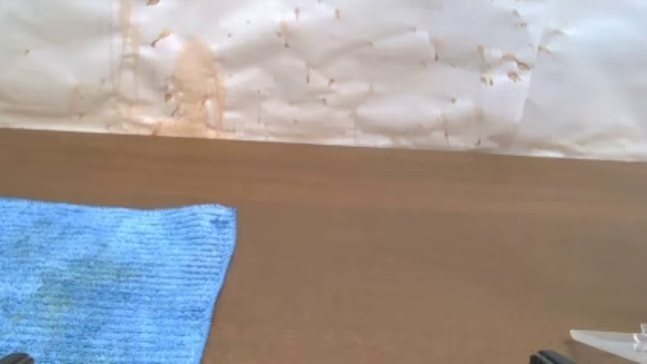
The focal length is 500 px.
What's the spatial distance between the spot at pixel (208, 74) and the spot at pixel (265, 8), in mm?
About 101 mm apart.

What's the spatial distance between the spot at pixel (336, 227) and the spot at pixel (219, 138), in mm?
About 235 mm apart.

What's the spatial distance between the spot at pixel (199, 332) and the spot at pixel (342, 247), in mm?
About 154 mm apart.

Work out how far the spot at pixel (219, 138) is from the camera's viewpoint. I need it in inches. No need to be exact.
It's 24 in away.

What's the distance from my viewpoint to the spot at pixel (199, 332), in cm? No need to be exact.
About 32 cm from the camera.

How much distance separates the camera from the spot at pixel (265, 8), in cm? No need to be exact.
Somewhere near 56 cm.

